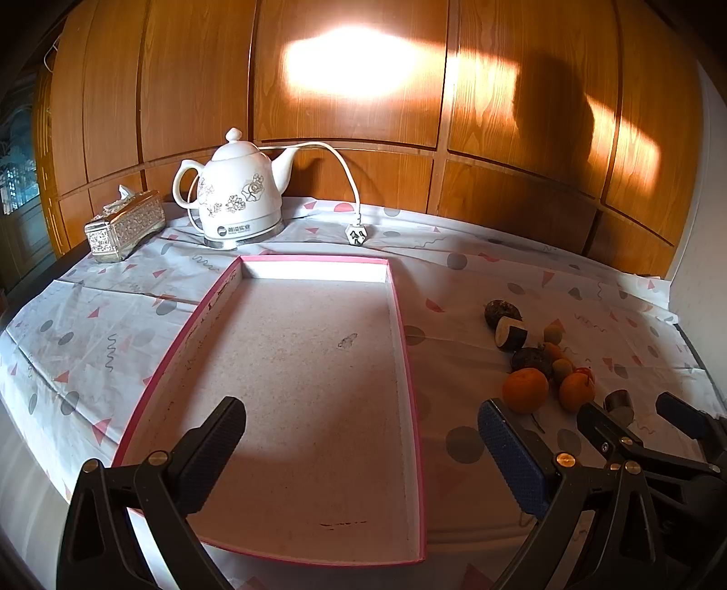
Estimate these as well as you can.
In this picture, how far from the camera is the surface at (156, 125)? 44.2 centimeters.
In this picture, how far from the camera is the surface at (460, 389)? 22.1 centimeters.
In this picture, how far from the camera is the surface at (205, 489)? 6.6 centimeters.
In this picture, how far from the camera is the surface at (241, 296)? 30.4 centimeters.
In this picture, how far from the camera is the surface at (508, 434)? 8.0 centimeters.
